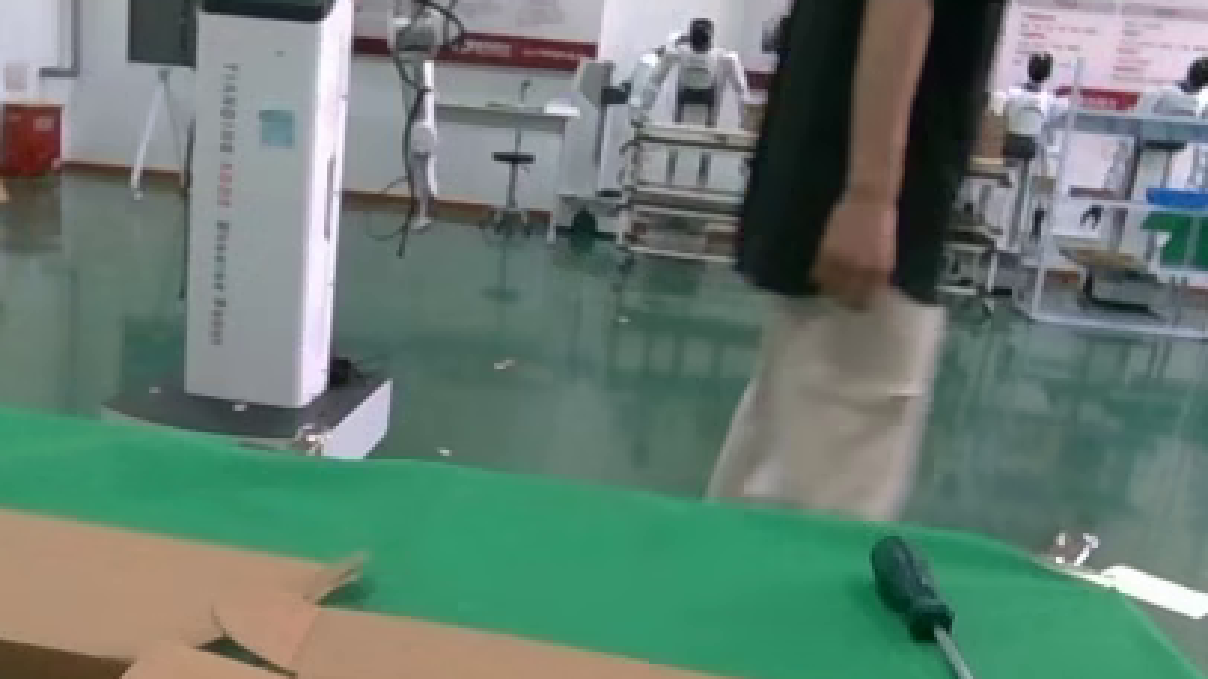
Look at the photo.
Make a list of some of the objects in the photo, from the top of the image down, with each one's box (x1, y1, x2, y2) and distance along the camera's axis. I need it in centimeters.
white humanoid robot: [631, 18, 750, 185]; 603.9 cm
white metal shelf: [616, 122, 756, 265]; 623.9 cm

